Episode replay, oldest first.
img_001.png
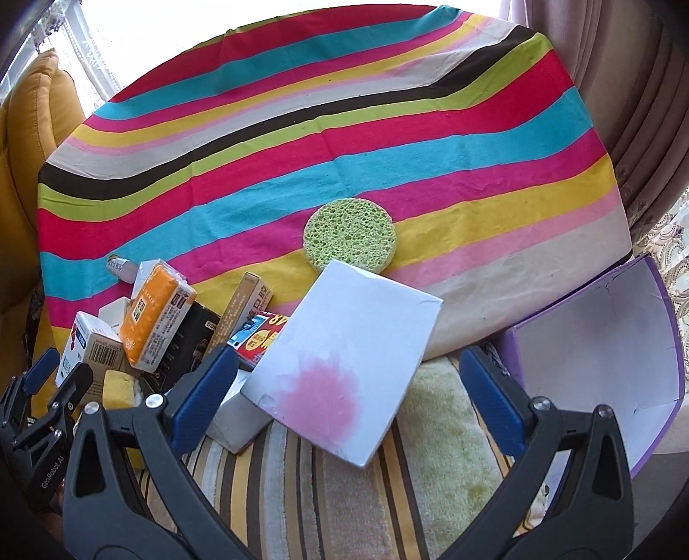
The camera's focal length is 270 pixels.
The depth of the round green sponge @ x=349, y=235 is 212 millimetres.
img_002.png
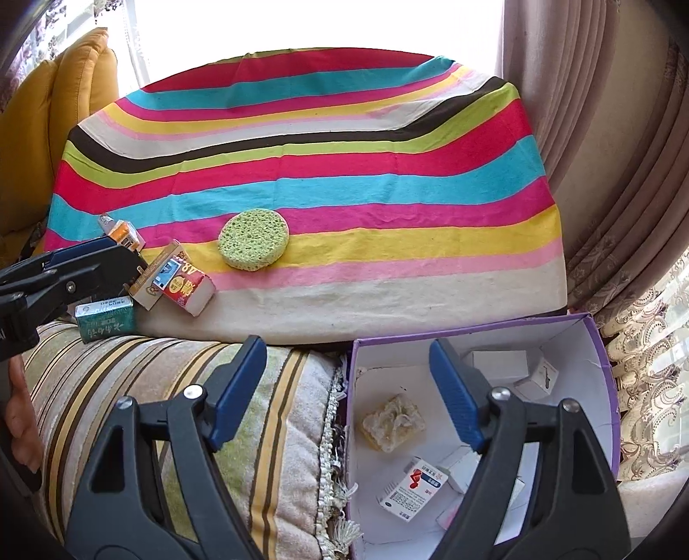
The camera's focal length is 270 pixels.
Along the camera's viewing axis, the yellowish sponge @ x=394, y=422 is 232 millimetres out.
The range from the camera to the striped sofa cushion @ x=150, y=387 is 123 millimetres.
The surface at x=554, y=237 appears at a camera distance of 257 millimetres.
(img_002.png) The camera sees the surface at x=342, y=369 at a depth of 214 millimetres.
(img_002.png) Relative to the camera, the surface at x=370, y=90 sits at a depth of 497 millimetres.
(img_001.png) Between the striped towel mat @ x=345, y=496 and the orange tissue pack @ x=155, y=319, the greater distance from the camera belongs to the orange tissue pack.
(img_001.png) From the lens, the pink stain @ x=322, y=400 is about 101 millimetres away.
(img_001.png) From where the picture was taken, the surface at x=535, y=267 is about 198 millimetres away.
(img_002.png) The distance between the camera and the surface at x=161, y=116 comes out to 440 millimetres.
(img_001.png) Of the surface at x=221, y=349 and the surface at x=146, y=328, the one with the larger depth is the surface at x=146, y=328.
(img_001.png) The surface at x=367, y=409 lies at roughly 97 millimetres from the camera.
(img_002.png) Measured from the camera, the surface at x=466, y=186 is 336 millimetres away.
